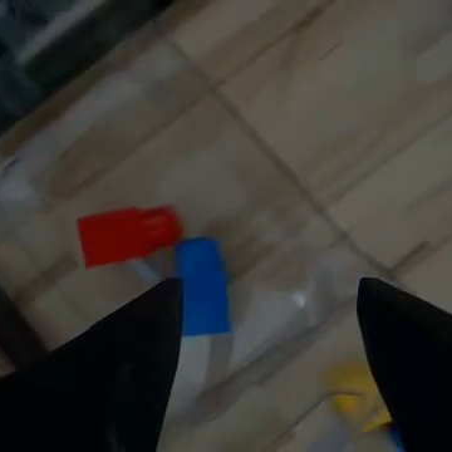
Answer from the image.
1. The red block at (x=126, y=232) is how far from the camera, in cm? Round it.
It's roughly 25 cm from the lens.
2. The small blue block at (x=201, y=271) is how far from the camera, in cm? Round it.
It's roughly 25 cm from the lens.
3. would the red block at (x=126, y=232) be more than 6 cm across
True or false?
false
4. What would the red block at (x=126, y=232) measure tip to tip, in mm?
around 62 mm
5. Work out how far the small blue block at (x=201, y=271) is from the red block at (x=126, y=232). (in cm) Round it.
~5 cm
